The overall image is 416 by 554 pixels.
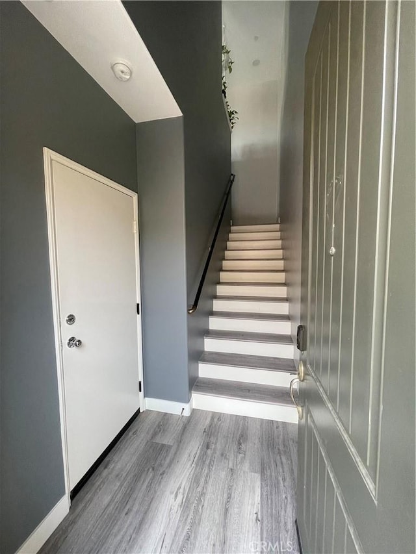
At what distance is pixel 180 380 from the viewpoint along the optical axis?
2068mm

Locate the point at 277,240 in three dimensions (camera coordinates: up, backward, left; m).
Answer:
(0.59, -3.70, -1.13)

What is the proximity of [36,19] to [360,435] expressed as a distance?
2052mm

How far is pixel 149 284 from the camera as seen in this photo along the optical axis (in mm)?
2080

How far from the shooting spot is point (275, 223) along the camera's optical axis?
15.9 feet

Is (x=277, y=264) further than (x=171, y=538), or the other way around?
(x=277, y=264)

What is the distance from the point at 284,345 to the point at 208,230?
60.8 inches

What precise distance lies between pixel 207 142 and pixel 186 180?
3.48ft

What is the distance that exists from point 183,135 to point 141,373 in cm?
212

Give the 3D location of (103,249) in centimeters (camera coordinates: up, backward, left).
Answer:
(19, -163, 74)

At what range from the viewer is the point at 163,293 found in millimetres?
2055

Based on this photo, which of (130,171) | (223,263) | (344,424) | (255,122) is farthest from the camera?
(255,122)

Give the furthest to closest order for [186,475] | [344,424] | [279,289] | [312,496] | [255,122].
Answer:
[255,122], [279,289], [186,475], [312,496], [344,424]

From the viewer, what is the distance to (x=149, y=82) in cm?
152

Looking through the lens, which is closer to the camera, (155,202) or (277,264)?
(155,202)

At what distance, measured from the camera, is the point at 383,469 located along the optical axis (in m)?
0.40

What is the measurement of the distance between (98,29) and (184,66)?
960 millimetres

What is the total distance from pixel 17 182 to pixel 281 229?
11.2 ft

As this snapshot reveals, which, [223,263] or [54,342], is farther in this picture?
[223,263]

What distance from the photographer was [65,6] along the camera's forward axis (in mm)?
1048

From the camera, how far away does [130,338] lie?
6.45 ft

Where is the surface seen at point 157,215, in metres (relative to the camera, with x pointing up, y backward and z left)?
(0.54, -2.01, 0.44)

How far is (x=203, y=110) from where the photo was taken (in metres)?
2.49
